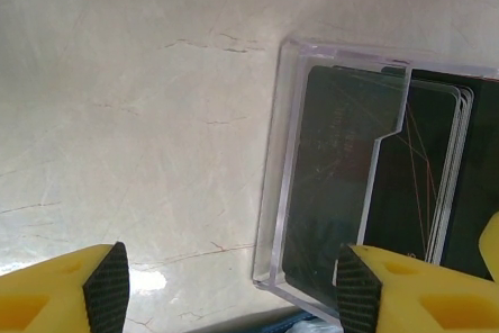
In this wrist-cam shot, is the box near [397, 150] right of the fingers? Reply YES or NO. YES
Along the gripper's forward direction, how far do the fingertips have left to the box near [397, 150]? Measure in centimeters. 6.4
